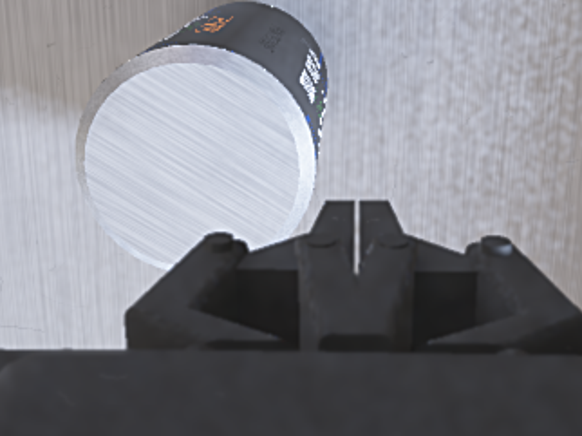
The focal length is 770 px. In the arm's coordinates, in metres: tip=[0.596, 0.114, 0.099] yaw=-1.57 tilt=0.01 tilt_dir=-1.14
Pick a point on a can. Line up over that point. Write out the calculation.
Can: pixel (206, 134)
Going straight down, the gripper lands at: (353, 64)
Gap right in the picture ≈ -0.039 m
Gap up in the picture ≈ 0.003 m
Picture right, in the arm's axes = (cos(yaw), sin(yaw)) = (cos(-1.57), sin(-1.57)) = (0.001, -1.000)
Picture up, in the arm's axes = (-sin(yaw), cos(yaw)) = (1.000, 0.001)
Move = gap right × picture right + gap up × picture up = -0.039 × (0.001, -1.000) + 0.003 × (1.000, 0.001) = (0.003, 0.039) m
New position = tip + move = (0.596, 0.114) + (0.003, 0.039) = (0.599, 0.153) m
Length of the move = √(0.003² + 0.039²) = 0.039 m
Already lined up (within 0.02 m)? 0.039 ≥ 0.02, so no
